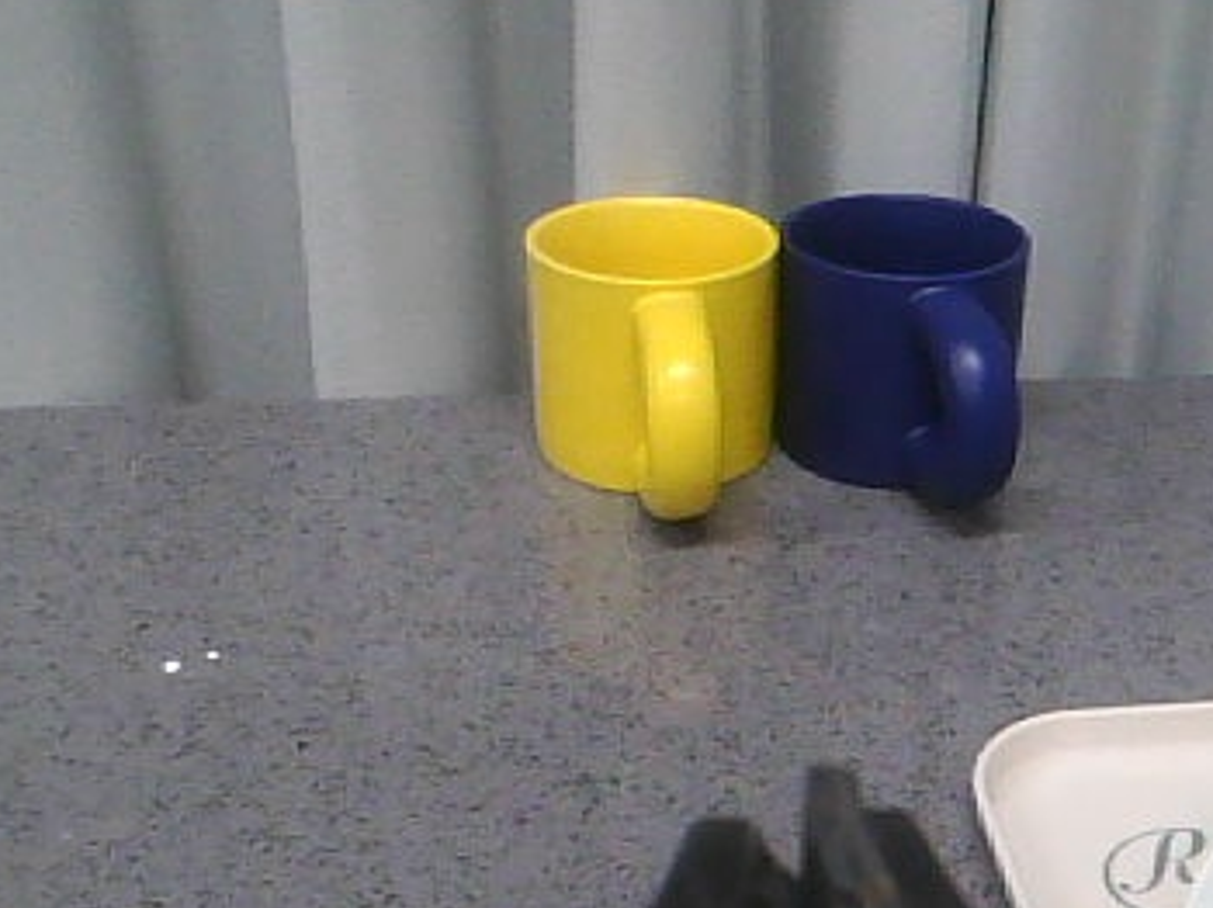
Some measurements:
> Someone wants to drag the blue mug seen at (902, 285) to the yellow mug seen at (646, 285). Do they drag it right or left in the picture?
Left
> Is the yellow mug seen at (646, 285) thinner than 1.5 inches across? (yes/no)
No
